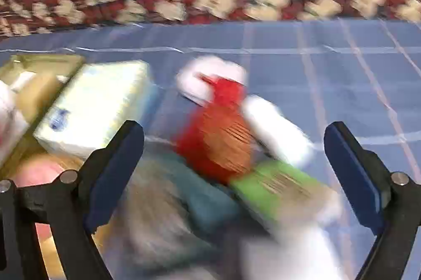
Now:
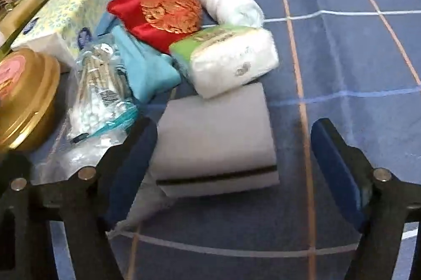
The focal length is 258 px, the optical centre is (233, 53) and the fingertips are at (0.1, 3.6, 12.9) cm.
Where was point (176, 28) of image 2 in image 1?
[236, 164]
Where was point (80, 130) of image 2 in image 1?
[156, 261]
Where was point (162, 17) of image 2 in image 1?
[222, 151]
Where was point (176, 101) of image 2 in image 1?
[250, 243]
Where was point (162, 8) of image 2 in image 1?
[221, 141]
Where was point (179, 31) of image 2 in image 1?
[238, 166]
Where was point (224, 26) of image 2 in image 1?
[284, 169]
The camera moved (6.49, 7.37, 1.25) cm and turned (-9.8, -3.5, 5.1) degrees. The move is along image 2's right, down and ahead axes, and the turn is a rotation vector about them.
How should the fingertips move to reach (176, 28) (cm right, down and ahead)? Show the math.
Same point in image 1: (236, 164)
Lens distortion: too large to triangulate
Depth by eye: about 19.5 cm
Right of the camera = (x - centre x) * depth / focal length = (176 - 233) * 19.5 / 258 = -4.3 cm
Down from the camera = (y - centre y) * depth / focal length = (28 - 53) * 19.5 / 258 = -1.9 cm
From the fingertips = (right, down, depth) - fingertips = (-4.3, -1.9, 19.5) - (0.1, 3.6, 12.9) = (-4.4, -5.5, 6.6) cm
Between the fingers? no
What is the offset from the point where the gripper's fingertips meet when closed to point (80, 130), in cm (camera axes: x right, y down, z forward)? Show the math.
Same point in image 1: (156, 261)
Lens distortion: noticeable, but triangulation still works here
Corrected for the turn = (156, 261) rotated by (9.8, 3.5, -5.1) degrees = (195, 199)
Shift in x = 195 - 80 = 115 px
Pixels from centre = 195 - 233 = -38 px
Depth = (focal length * move right - pixels from centre * move ahead) / shift = (258 * 6.49 - (-38) * 1.25) / 115 = (1674.42 - (-47.5)) / 115 = 1721.92 / 115 = 15.0 cm
Right of the camera: about -10.5 cm
Down from the camera: about 5.3 cm
From the fingertips = (right, down, depth) - fingertips = (-10.5, 5.3, 15.0) - (0.1, 3.6, 12.9) = (-10.6, 1.7, 2.1) cm
Between the fingers? no
